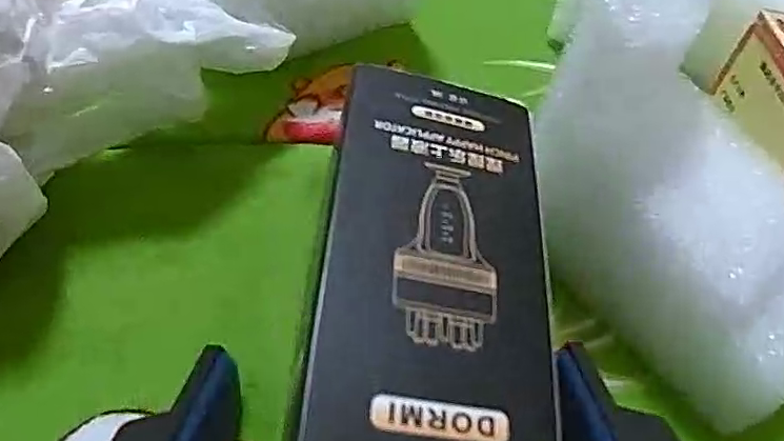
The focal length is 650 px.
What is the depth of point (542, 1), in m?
0.239
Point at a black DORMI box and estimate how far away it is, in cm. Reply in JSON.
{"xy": [424, 397], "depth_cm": 8.9}
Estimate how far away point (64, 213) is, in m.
0.148
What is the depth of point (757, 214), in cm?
13.5
